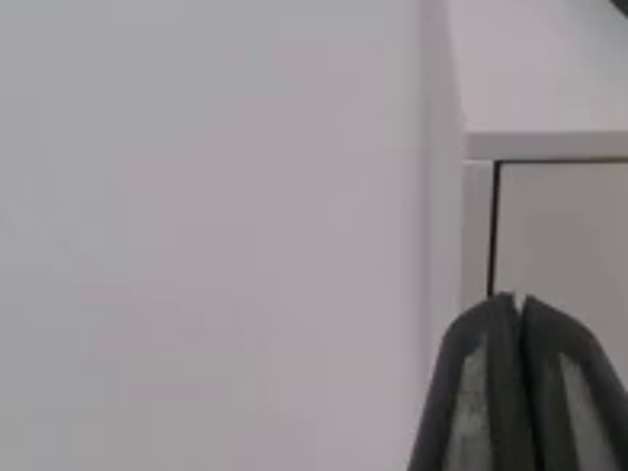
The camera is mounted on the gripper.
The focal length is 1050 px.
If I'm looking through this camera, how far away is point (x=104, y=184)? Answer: Close to 58.1 cm.
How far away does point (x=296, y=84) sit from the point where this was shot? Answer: Its depth is about 54.4 cm.
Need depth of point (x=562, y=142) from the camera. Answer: About 27.1 cm.
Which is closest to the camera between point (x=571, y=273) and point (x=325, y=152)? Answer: Point (x=571, y=273).
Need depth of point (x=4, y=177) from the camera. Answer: I'd estimate 58.0 cm.
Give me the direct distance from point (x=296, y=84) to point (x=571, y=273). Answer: Looks like 27.7 cm.
